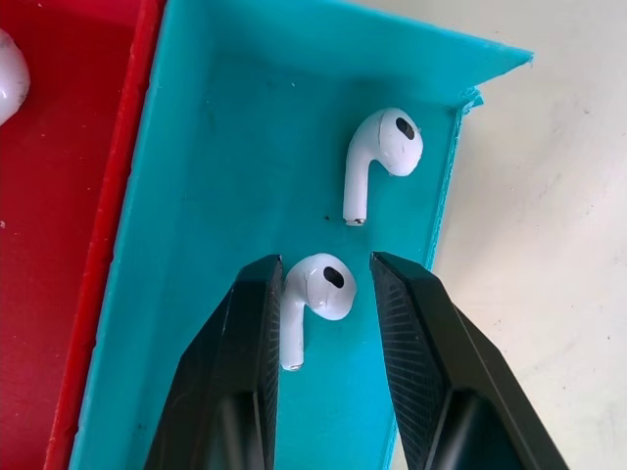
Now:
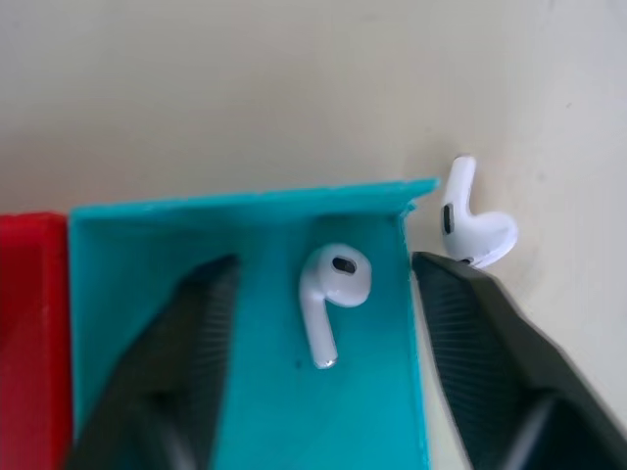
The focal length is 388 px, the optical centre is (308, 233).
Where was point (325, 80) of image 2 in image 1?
out of view
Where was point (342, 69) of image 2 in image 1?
out of view
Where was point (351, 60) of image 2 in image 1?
out of view
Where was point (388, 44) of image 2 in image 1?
out of view
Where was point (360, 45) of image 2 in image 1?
out of view
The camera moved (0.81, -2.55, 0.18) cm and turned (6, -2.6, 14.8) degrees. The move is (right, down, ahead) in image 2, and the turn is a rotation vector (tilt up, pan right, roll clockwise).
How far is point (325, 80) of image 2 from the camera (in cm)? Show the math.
In image 1: out of view, so can't triangulate
Estimated depth ≈ 11.8 cm
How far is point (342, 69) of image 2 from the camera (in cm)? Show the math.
In image 1: out of view, so can't triangulate
Estimated depth ≈ 11.8 cm
